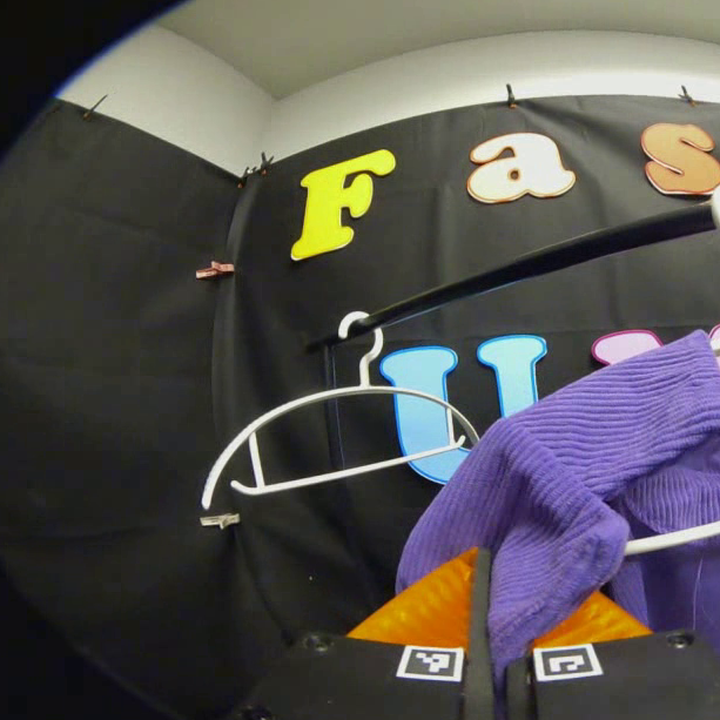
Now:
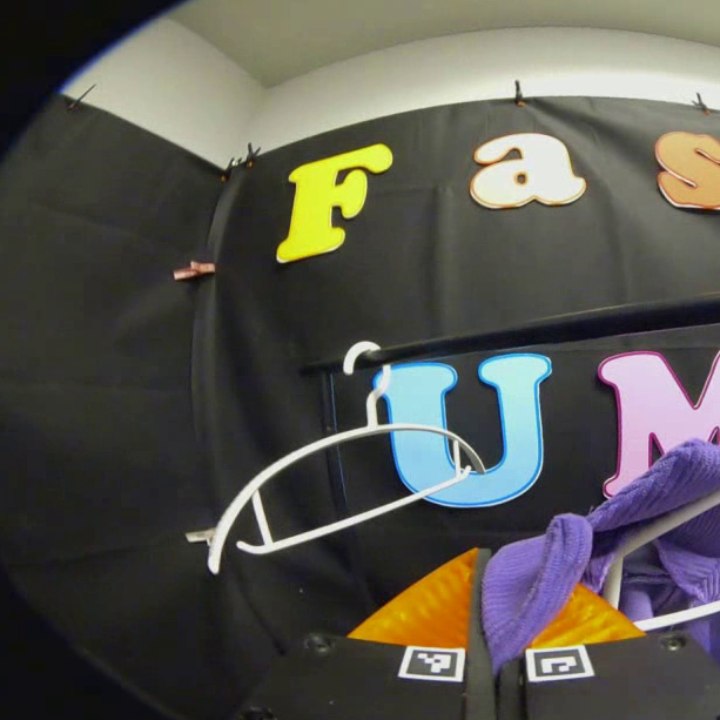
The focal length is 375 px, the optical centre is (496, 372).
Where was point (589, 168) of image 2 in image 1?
[578, 162]
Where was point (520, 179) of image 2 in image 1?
[514, 175]
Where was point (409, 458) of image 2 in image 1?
[413, 440]
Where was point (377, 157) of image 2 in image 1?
[381, 161]
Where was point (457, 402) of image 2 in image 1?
[457, 382]
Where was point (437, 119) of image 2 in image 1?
[435, 123]
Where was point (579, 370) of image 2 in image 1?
[574, 349]
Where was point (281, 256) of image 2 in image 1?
[295, 254]
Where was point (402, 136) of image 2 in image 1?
[403, 141]
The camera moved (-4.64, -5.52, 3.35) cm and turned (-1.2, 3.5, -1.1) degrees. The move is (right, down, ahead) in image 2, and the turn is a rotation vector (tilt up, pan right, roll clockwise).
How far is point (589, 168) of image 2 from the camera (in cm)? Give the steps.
In image 1: (578, 162)
Lens distortion: too large to triangulate
Estimated depth ≈ 67.6 cm
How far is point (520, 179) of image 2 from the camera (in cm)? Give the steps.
In image 1: (514, 175)
Lens distortion: too large to triangulate
Estimated depth ≈ 68.8 cm
